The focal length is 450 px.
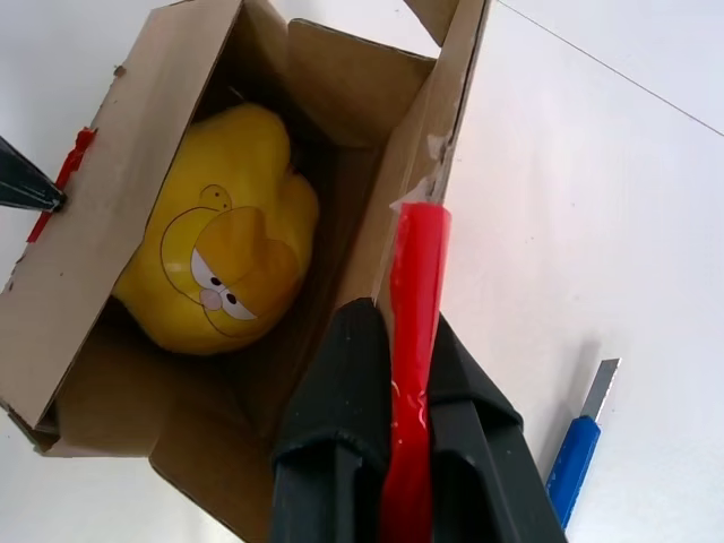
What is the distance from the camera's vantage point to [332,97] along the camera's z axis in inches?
7.10

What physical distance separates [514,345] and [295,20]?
187 mm

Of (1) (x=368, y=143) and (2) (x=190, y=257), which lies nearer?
(2) (x=190, y=257)

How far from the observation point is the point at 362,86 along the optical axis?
163mm

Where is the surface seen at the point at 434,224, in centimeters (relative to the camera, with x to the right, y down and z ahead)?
(1.3, -0.7, 7.0)

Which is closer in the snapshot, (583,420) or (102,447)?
(102,447)

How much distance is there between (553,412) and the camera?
23.4cm

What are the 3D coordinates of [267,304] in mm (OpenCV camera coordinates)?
(-31, 12, 159)

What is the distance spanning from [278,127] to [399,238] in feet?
0.374

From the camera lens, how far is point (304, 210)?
175mm

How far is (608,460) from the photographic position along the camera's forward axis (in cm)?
23.3

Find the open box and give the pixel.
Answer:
(135, 215)

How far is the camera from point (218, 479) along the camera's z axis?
0.121 meters

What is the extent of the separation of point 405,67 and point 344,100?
1.37 inches

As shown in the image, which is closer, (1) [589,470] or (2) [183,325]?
(2) [183,325]

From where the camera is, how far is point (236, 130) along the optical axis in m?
0.157

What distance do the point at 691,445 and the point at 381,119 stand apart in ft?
0.781

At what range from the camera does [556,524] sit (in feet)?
0.170
